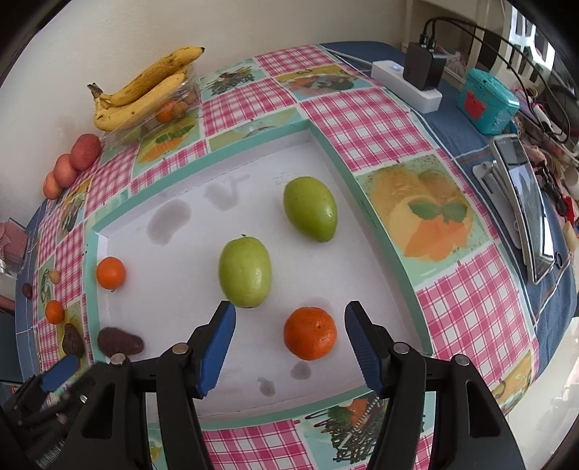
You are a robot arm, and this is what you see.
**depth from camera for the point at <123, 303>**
Around 7.4 inches.

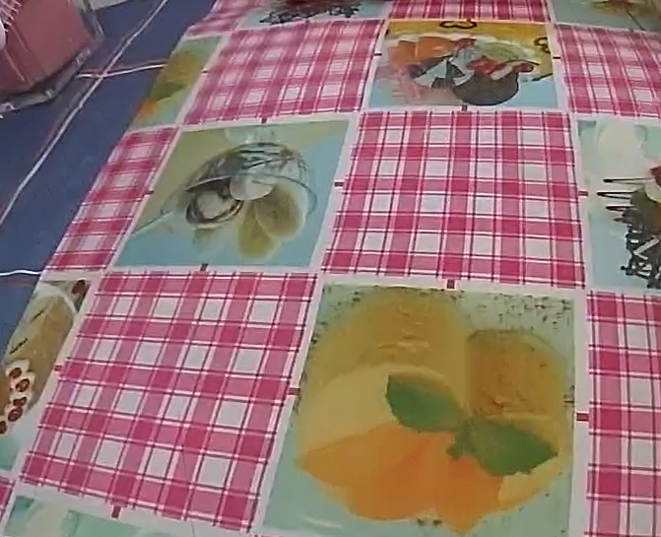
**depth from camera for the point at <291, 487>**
Around 8.7 inches.

